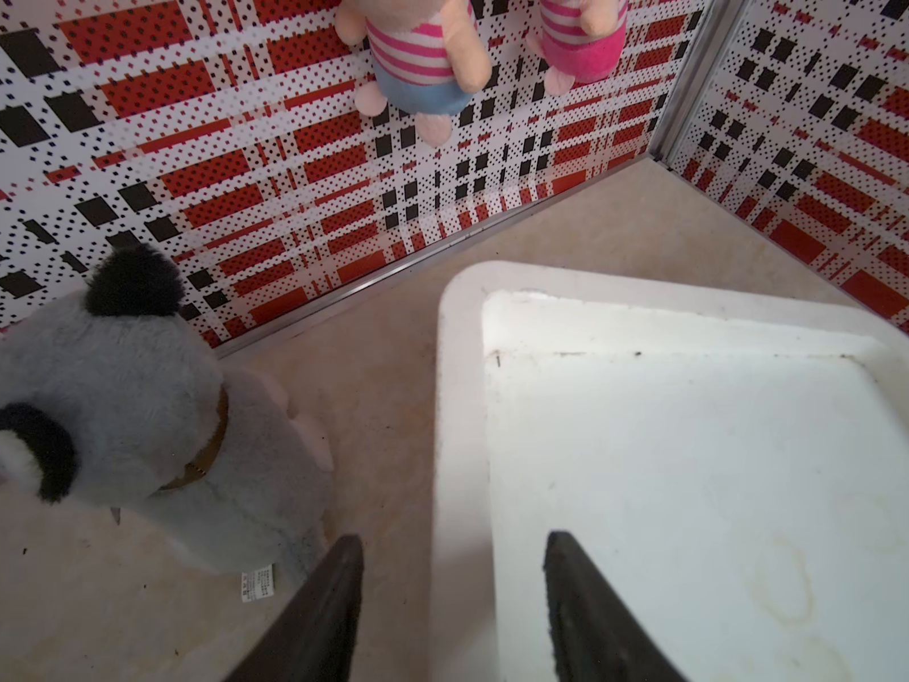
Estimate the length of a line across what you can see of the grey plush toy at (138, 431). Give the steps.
Physical span ≈ 24.8 cm
Opposite edges: (33, 313), (273, 581)
Apparent span = √((273 − 33)² + (581 − 313)²) = 360 px
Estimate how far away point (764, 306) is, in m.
0.156
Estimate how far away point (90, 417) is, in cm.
18.6
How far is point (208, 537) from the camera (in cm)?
26.9
